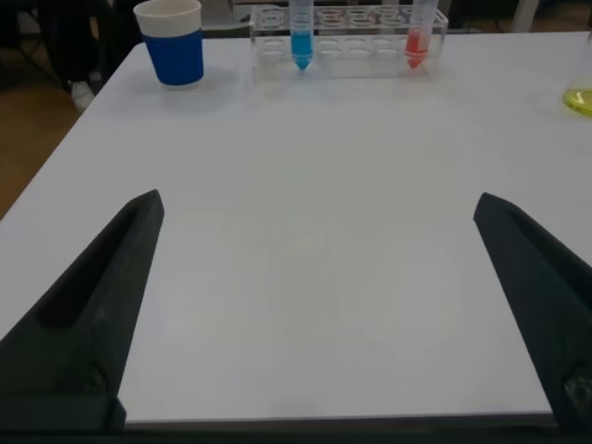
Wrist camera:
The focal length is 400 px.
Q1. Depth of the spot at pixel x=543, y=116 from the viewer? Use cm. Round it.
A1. About 45 cm

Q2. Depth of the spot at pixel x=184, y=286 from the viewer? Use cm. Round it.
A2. About 28 cm

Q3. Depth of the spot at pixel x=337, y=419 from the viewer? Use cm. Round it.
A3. About 22 cm

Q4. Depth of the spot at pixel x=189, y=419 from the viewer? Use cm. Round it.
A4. About 21 cm

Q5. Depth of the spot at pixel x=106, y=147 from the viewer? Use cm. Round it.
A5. About 40 cm

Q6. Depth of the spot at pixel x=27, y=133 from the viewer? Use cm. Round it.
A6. About 180 cm

